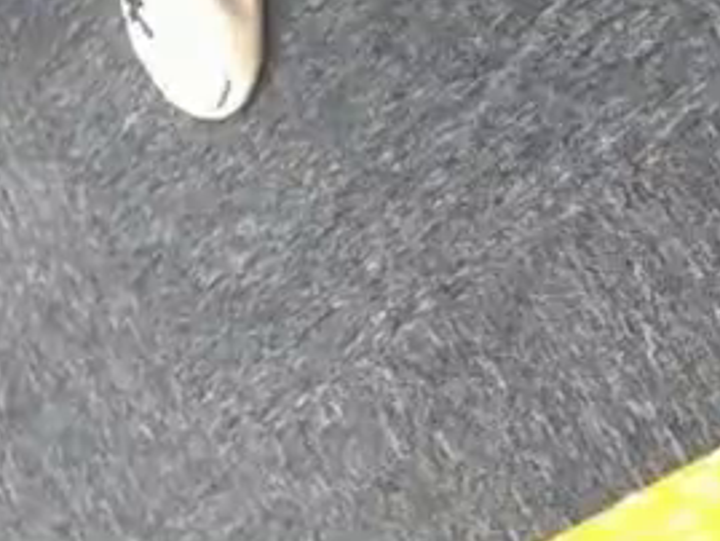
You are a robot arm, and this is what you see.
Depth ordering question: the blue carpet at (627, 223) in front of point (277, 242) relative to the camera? yes
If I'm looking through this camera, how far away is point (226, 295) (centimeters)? 86.7 cm
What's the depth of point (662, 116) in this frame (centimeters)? 65.2 cm
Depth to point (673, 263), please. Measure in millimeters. 656 mm
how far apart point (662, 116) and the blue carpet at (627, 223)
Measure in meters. 0.066 m
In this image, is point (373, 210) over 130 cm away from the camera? no
